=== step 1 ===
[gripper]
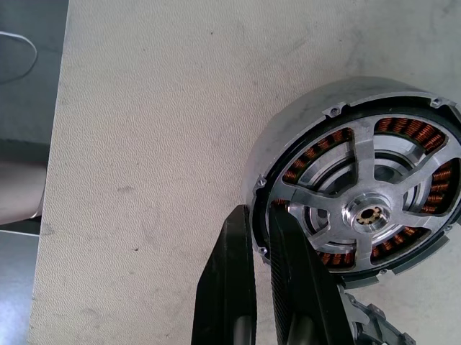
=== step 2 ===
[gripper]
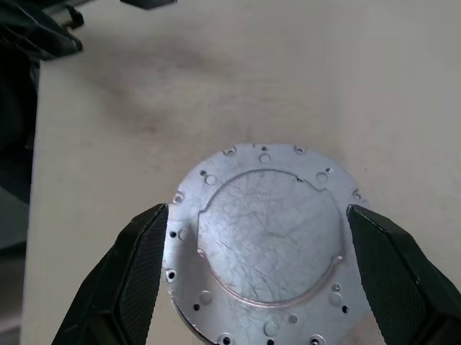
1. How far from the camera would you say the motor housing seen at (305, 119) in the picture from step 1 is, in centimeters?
The camera is 9.0 centimeters from the motor housing seen at (305, 119) in the picture from step 1.
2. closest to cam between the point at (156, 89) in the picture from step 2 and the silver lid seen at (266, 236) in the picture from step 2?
The silver lid seen at (266, 236) in the picture from step 2 is nearer the lens.
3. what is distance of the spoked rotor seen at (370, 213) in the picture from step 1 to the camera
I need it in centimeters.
About 9.8 centimeters.
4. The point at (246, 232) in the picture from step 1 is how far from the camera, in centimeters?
I'd say 8.0 centimeters.
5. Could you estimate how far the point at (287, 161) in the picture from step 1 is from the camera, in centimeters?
I'd estimate 9.0 centimeters.
